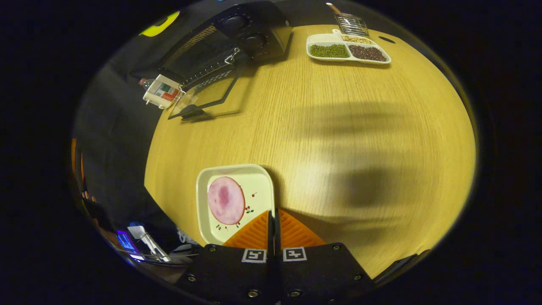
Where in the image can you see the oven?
[254,29]

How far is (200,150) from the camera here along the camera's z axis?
0.793 feet

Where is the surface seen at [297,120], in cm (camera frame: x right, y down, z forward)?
(3.1, -5.0, 16.2)

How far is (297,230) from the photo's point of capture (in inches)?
3.79

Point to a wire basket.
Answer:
[351, 23]

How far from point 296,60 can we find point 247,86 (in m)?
0.111

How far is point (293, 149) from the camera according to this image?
0.156 metres

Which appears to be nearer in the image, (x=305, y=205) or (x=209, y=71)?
(x=305, y=205)

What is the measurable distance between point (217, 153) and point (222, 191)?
7.4cm

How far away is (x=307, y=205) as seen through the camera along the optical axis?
0.133 meters

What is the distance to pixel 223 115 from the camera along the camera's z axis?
23.3cm

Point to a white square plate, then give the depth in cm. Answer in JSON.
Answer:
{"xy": [237, 169], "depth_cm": 16.7}

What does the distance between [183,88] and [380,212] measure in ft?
1.618

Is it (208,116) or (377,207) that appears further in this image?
(208,116)

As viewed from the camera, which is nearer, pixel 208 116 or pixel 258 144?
pixel 258 144

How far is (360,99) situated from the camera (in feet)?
0.415

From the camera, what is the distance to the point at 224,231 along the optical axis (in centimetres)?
16.6

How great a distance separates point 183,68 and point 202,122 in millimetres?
234

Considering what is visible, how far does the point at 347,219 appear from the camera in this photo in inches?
4.29

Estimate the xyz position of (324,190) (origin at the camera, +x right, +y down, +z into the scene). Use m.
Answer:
(0.054, 0.042, 0.128)
